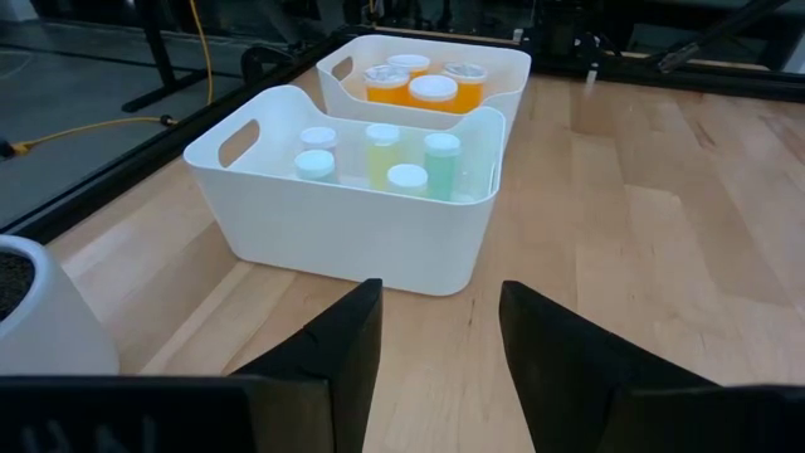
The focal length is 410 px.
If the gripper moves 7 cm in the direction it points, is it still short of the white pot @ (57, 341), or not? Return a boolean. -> false
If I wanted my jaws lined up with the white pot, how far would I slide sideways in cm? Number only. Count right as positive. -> -16.1
